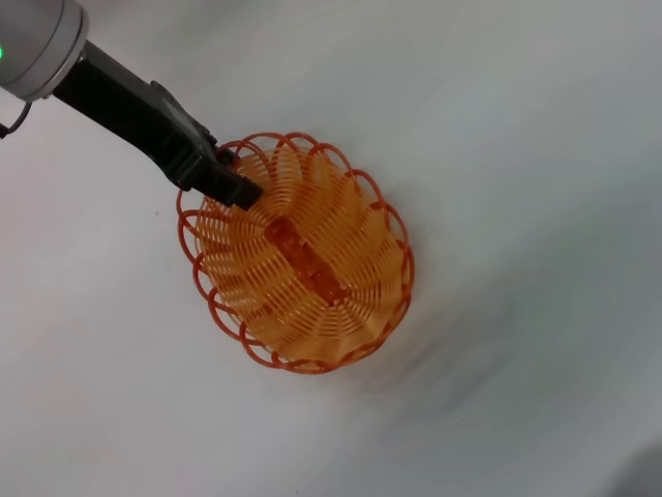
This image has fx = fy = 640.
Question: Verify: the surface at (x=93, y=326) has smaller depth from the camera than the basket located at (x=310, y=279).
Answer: no

